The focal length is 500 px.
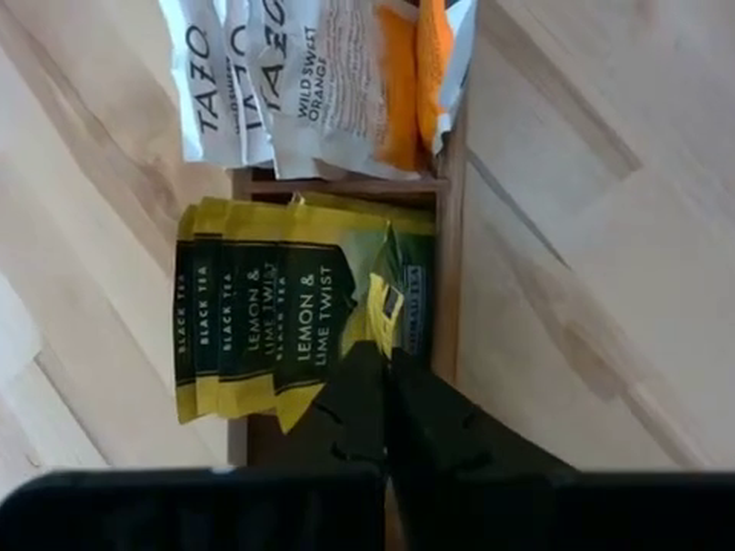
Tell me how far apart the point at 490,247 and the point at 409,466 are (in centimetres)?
13.7

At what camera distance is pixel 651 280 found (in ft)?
0.625

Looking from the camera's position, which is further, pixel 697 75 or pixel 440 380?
pixel 697 75

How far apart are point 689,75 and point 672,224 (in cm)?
5.4

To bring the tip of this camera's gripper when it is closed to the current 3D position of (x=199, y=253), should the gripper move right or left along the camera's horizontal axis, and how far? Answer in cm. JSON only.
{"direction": "left", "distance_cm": 5.1}

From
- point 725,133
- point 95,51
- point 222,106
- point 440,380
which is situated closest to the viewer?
point 440,380

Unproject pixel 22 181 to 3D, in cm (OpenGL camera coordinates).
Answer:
(-18.1, 4.9, -24.8)

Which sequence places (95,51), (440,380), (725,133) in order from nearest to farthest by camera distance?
(440,380) → (725,133) → (95,51)

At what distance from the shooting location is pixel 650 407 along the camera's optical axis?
192 millimetres

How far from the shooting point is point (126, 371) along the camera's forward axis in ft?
0.786

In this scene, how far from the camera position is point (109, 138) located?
0.237 meters

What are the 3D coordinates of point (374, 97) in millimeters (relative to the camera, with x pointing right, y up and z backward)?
(2, 52, -146)

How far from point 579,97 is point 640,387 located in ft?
0.372

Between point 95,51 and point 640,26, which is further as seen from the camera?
point 95,51

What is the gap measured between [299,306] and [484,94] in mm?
120

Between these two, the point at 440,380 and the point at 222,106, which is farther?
the point at 222,106

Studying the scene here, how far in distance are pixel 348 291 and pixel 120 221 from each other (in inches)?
5.99

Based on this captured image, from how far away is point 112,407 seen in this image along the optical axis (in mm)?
242

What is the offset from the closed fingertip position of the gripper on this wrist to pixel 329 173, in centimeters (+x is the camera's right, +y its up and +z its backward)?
(-1.5, 4.9, -3.3)

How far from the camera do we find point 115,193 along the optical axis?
0.237 metres

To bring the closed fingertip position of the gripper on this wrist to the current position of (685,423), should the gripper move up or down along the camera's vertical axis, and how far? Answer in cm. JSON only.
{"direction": "down", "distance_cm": 3.5}

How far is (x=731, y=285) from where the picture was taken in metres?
0.185

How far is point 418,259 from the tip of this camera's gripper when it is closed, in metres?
0.052

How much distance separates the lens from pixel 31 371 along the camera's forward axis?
25.2 cm

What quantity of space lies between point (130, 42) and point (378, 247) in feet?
0.585

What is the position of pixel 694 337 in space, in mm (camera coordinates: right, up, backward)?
(120, -23, -188)

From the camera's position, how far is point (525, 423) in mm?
202
